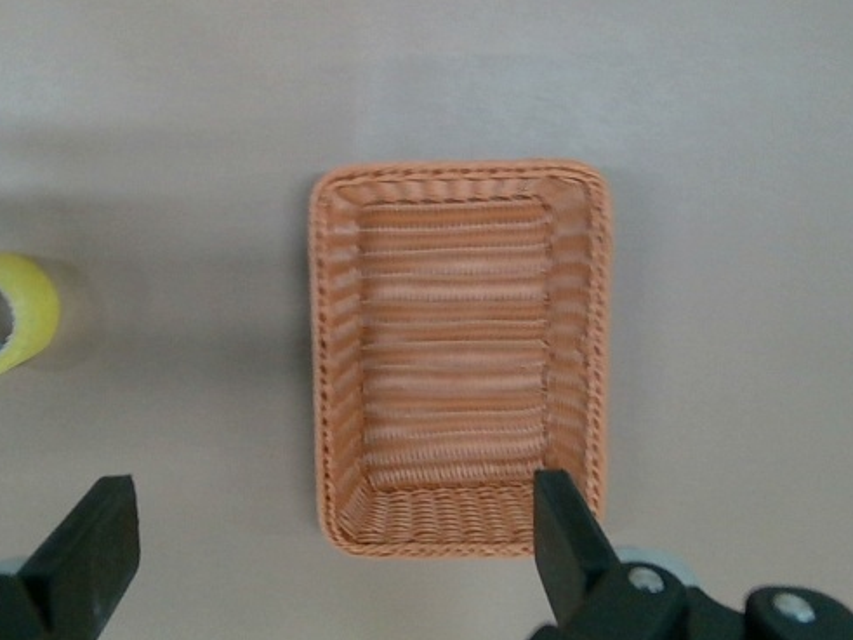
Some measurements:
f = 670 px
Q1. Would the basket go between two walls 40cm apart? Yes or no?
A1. yes

